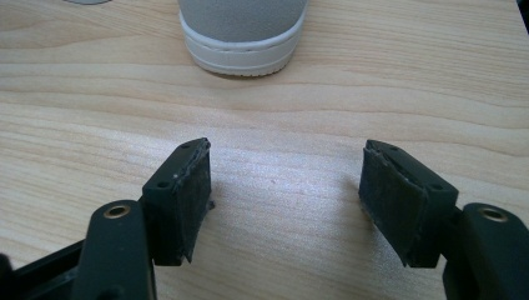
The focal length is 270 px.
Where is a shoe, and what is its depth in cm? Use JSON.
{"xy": [243, 33], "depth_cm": 11.2}
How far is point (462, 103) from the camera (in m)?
0.130
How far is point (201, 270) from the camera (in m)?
0.093
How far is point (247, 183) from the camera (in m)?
0.109
